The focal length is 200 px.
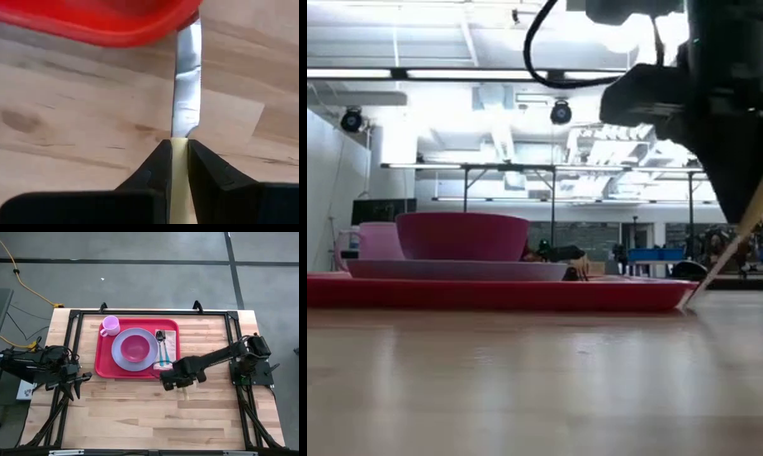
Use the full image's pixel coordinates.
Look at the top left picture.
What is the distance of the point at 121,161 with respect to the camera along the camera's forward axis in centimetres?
18.8

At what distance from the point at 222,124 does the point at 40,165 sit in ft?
0.555

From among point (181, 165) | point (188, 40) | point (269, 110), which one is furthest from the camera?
point (269, 110)

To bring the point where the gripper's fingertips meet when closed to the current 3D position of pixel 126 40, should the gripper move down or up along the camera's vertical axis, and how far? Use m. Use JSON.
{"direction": "up", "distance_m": 0.066}

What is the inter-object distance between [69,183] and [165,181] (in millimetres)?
161

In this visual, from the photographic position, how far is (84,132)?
0.585ft

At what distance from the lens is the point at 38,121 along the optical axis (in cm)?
17.5

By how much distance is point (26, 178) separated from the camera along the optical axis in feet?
0.630

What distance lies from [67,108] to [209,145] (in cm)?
12.9

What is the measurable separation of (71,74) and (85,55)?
0.019 metres

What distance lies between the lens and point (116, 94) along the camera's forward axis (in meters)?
0.169

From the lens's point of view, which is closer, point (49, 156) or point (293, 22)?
point (293, 22)

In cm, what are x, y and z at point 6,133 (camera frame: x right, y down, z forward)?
(-12.2, 1.8, 17.8)

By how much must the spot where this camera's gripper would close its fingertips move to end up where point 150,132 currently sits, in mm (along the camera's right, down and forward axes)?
(-14, -1, 71)

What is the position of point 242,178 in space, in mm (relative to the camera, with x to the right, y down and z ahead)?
(29, 21, 62)

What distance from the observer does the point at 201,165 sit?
7.3 cm

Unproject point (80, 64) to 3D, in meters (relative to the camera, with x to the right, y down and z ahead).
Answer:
(-0.054, -0.037, 0.161)

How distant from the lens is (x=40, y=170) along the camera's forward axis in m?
0.190

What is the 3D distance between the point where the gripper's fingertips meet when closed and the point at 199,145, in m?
0.017

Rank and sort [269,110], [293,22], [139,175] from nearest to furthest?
[139,175] → [293,22] → [269,110]

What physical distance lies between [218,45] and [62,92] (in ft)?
0.431

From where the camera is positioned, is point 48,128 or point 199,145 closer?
point 199,145

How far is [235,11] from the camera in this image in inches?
5.89

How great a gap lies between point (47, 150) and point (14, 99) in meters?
0.050

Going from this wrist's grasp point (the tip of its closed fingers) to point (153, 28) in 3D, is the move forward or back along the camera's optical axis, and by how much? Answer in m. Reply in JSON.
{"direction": "forward", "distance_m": 0.021}

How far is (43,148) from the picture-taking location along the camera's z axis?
183mm

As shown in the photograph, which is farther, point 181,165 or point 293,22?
point 293,22
